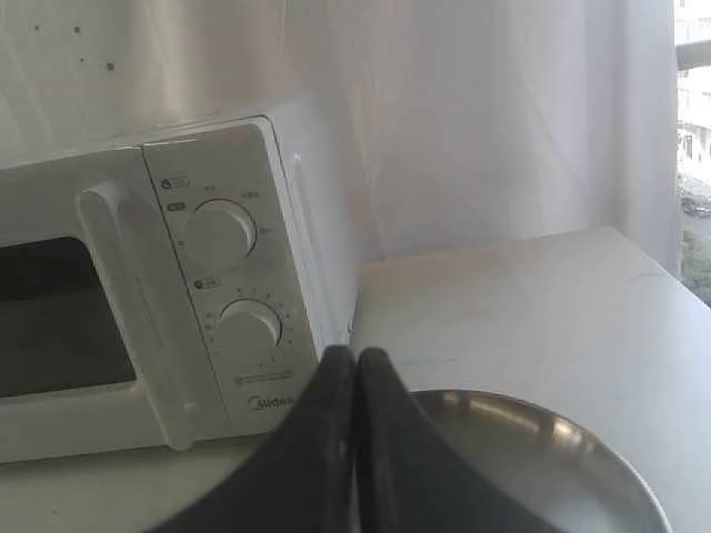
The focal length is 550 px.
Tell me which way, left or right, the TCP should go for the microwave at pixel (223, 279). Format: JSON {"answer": "left"}
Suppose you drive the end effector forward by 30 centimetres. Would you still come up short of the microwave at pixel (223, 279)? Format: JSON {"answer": false}
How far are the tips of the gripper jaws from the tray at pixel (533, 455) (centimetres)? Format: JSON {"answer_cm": 31.1}
